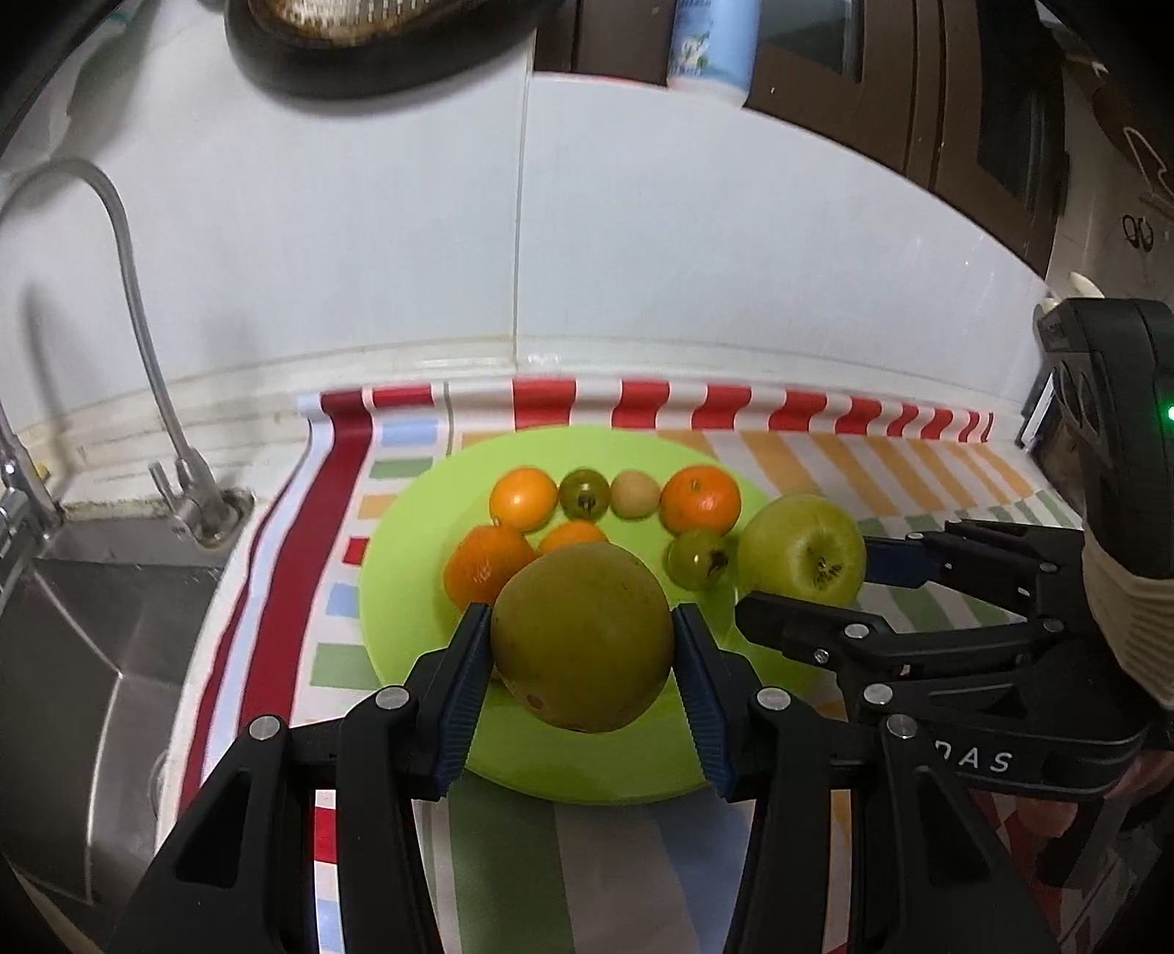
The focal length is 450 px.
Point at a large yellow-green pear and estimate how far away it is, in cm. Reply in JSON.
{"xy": [583, 637], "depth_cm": 9.7}
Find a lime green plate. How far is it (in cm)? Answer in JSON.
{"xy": [400, 602], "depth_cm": 18.1}
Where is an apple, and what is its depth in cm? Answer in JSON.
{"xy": [803, 549], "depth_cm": 13.8}
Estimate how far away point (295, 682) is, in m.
0.153
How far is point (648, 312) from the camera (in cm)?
29.8
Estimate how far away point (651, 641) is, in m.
0.102
